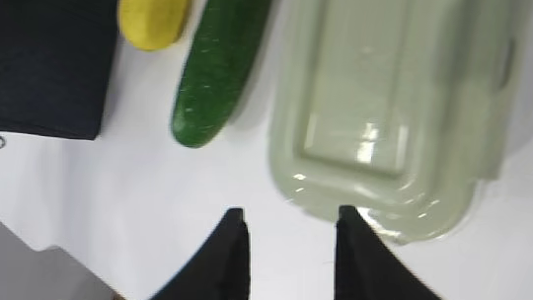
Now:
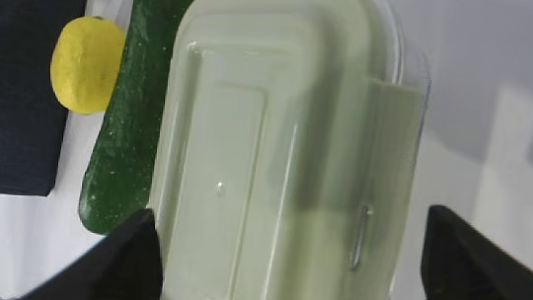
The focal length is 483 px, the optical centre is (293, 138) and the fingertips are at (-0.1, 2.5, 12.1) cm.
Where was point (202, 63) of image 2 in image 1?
out of view
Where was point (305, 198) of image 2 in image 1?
[463, 38]
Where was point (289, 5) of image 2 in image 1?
out of view
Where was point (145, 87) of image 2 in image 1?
[237, 7]
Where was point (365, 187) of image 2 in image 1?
[511, 25]
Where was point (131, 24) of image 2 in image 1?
out of view
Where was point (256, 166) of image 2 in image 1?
[409, 26]
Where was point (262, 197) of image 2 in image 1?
[416, 51]
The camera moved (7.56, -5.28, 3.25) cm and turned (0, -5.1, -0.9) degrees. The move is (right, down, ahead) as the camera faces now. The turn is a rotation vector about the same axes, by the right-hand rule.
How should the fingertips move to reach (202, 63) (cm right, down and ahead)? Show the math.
Same point in image 1: out of view, so can't triangulate
Depth ≈ 18.7 cm
Right of the camera = (x − centre x) × depth ÷ focal length = (202 − 293) × 18.7 ÷ 483 = -3.5 cm
Down from the camera = (y − centre y) × depth ÷ focal length = (63 − 138) × 18.7 ÷ 483 = -2.9 cm
Offset = (right, down, depth) − fingertips = (-3.5, -2.9, 18.7) − (-0.1, 2.5, 12.1) = (-3.4, -5.4, 6.6) cm
Between the fingers? no
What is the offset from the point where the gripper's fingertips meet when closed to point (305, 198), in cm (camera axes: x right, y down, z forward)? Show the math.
Same point in image 1: (463, 38)
Lens distortion: small
Without the rotation = (463, 38) rotated by (0, 5.1, 0.9) degrees = (515, 37)
Disparity in x = 515 − 305 = 210 px
Pixels from centre = 515 − 293 = 222 px
Depth = (focal length × move right − pixels from centre × move ahead) ÷ disparity = (483 × 7.56 − 222 × 3.25) ÷ 210 = (3651.48 − 721.5) ÷ 210 = 2929.98 ÷ 210 = 14.0 cm
Right of the camera = (x − centre x) × depth ÷ focal length = (305 − 293) × 14.0 ÷ 483 = 0.3 cm
Down from the camera = (y − centre y) × depth ÷ focal length = (198 − 138) × 14.0 ÷ 483 = 1.7 cm
Offset = (right, down, depth) − fingertips = (0.3, 1.7, 14.0) − (-0.1, 2.5, 12.1) = (0.4, -0.8, 1.9) cm
Between the fingers? no
